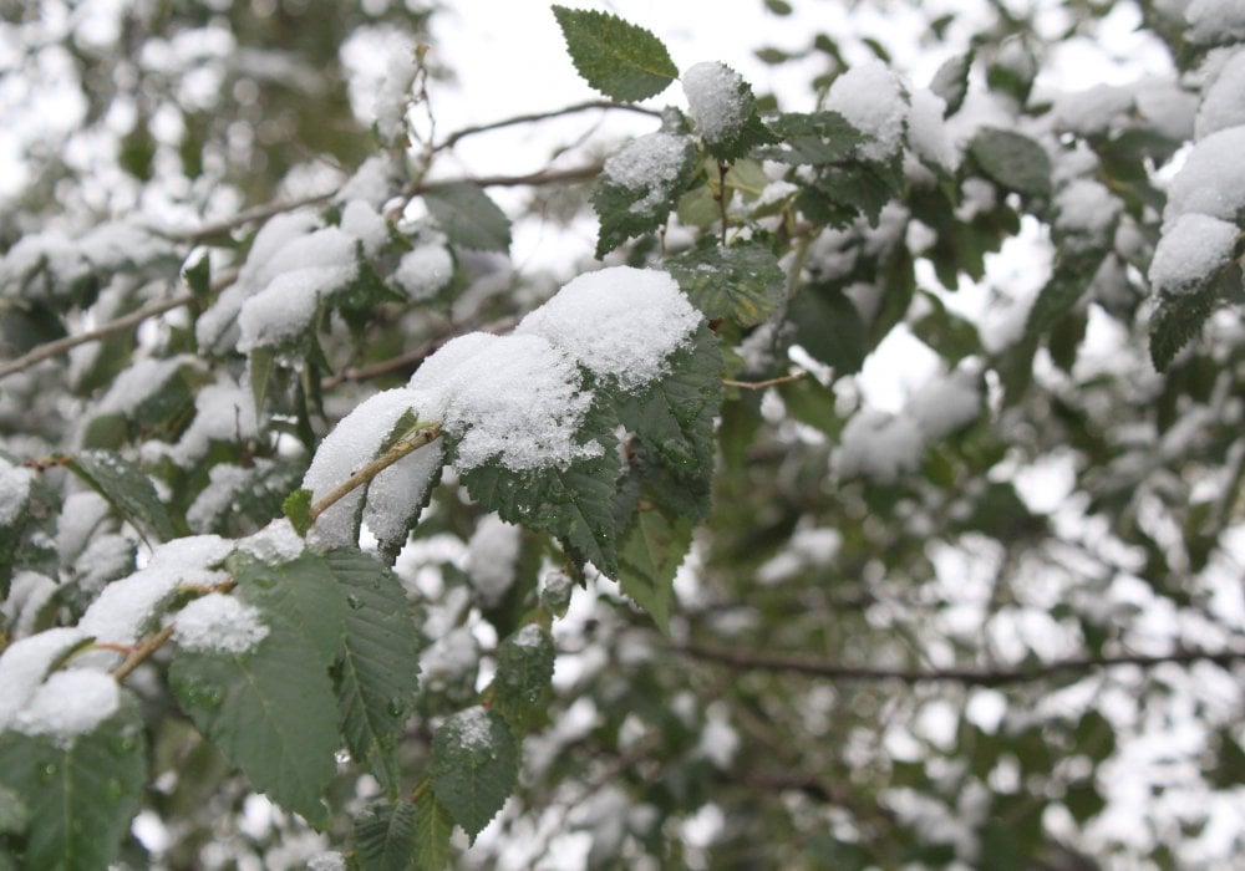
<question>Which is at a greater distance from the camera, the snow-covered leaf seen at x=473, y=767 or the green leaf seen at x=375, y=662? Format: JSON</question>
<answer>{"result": "snow-covered leaf"}</answer>
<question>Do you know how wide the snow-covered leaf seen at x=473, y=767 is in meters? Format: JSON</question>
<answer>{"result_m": 0.029}</answer>
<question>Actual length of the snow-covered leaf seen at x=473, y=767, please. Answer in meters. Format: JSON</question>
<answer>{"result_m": 0.044}</answer>
